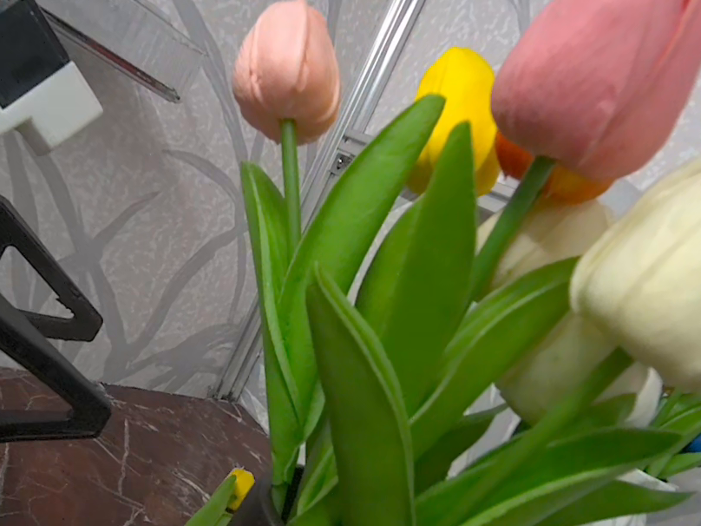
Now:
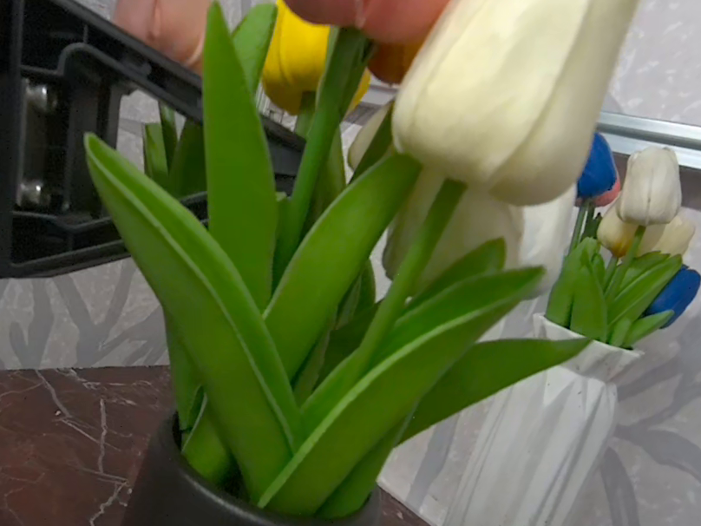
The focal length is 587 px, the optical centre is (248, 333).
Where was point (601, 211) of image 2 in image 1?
hidden
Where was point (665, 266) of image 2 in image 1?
out of view
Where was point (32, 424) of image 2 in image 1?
hidden
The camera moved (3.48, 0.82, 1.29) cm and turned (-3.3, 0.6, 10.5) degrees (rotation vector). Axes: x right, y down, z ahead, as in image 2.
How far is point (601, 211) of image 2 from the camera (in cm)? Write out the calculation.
Same point in image 1: hidden, so can't triangulate
Depth: about 41.1 cm
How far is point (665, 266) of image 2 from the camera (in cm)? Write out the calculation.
Same point in image 1: out of view, so can't triangulate
Depth: about 38.3 cm
